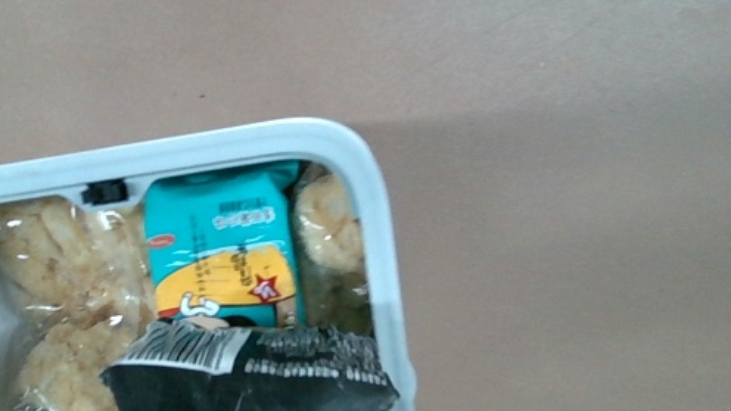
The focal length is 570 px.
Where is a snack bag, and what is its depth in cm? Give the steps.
Location: (223, 265)
Endpoints: (148, 249), (293, 243)
Apparent size = √((293 - 148)² + (249 - 243)²) = 145 px
Physical size ≈ 4.8 cm
Depth = focal length × physical size / apparent size = 570 × 4.8 / 145 = 18.9 cm
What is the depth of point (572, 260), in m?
0.274
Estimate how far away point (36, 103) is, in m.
0.275
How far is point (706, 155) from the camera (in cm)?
26.1
